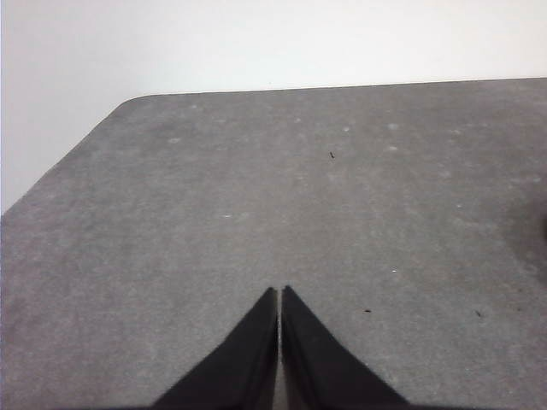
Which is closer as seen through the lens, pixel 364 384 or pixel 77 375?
pixel 364 384

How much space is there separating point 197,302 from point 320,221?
13.4cm

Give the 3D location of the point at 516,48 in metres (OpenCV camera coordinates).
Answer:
(0.403, -0.268, 0.663)

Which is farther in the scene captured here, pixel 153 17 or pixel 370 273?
pixel 153 17

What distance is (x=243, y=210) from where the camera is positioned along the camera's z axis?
37.3 cm

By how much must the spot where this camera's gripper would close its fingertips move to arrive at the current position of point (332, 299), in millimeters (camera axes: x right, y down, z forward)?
(36, 37, 151)

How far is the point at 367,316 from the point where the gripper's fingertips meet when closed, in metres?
0.156

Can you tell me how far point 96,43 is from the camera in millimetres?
644

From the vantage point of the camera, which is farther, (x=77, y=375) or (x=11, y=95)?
(x=11, y=95)

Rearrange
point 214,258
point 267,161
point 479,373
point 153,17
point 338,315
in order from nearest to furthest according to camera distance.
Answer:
point 479,373, point 338,315, point 214,258, point 267,161, point 153,17

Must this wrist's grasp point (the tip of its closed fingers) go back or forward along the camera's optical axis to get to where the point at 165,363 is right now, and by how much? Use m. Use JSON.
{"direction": "forward", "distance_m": 0.114}

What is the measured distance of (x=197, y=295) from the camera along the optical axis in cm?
28.2

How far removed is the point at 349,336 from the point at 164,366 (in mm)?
115

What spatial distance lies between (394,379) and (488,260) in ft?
0.449

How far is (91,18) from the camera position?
2.048ft

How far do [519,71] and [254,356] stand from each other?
78.5cm

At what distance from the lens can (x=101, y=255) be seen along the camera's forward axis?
0.325 meters

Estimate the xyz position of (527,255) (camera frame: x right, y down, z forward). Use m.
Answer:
(0.194, 0.039, 0.305)

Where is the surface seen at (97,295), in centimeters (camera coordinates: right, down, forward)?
(-13.5, 6.7, 28.7)

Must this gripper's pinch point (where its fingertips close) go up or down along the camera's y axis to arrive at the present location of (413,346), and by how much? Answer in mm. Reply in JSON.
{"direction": "down", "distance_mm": 57}

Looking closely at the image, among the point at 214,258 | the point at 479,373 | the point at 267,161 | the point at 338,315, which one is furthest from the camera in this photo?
the point at 267,161

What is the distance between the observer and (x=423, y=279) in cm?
28.7

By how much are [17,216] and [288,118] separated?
1.187 ft

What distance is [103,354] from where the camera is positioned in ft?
0.802

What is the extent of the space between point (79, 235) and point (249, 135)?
0.256 metres

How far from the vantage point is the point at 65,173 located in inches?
17.84

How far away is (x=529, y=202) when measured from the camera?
368 millimetres
